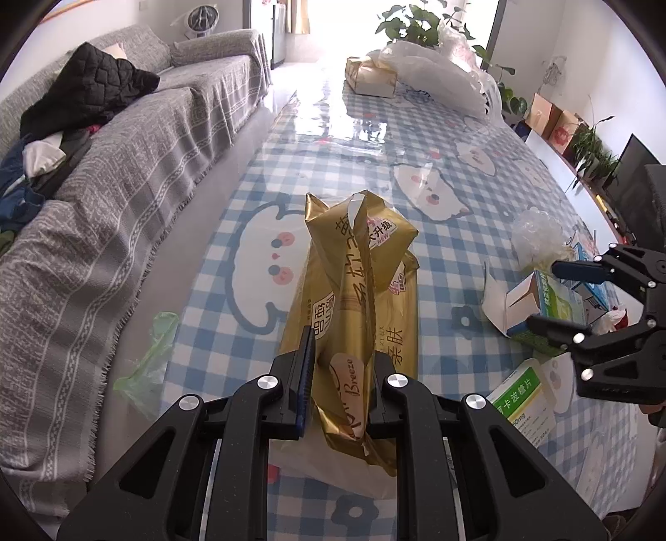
Query: Checking: how far is the gold tissue pack at (358, 299) from my camera right now, in inches? Digits only.
Result: 3.9
Query: Determine whether the grey sofa at (125, 158) is positioned farther from the camera than the checked tablecloth at (258, 199). True or false?
Result: True
Query: What distance separates point (440, 363) from the camera, in inches? Digits only.
Result: 6.5
Query: Give me the depth of point (268, 430). I need it in inches. Digits only.
Result: 2.5
Query: Is point (212, 397) at less than 8in from the camera? True or false?
Result: True
Query: Which one is deeper in the image, point (523, 333) or point (272, 111)?
Result: point (272, 111)
